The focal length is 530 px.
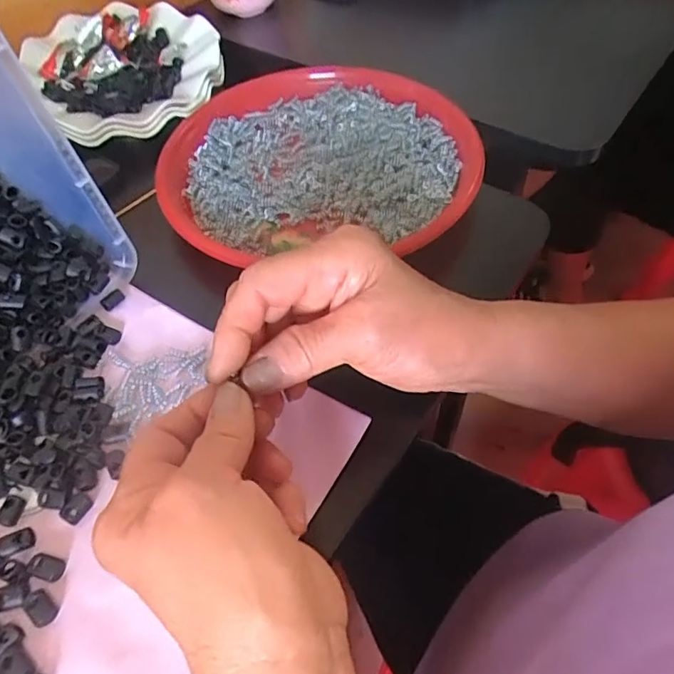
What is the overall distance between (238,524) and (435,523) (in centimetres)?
40.4

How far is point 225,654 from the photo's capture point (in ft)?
0.53

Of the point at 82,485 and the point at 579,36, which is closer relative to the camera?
the point at 82,485

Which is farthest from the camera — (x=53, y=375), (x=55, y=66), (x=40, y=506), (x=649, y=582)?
(x=55, y=66)

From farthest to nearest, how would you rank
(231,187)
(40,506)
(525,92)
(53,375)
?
(525,92), (231,187), (53,375), (40,506)

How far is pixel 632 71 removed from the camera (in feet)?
2.81

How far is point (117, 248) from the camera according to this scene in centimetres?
35.6

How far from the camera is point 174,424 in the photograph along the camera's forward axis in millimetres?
234

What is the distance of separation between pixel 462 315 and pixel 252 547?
0.14 meters

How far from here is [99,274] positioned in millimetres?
348

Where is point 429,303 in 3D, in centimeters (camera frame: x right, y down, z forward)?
(4.1, -1.5, 23.6)

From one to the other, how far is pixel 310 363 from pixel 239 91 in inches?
12.86

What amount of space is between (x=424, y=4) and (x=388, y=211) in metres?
0.34

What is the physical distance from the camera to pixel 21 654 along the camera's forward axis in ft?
0.77

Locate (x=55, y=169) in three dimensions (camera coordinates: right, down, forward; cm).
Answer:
(-16.8, -10.0, 31.7)

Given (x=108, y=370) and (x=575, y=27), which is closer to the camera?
(x=108, y=370)

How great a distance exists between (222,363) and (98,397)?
0.391ft

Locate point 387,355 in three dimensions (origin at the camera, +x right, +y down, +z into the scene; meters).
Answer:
(0.022, 0.008, 0.231)

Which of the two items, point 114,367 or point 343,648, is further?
point 114,367

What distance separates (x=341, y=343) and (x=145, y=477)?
0.311 feet

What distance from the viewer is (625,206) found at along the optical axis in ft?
2.63

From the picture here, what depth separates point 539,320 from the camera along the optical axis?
0.887ft

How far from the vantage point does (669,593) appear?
207 mm
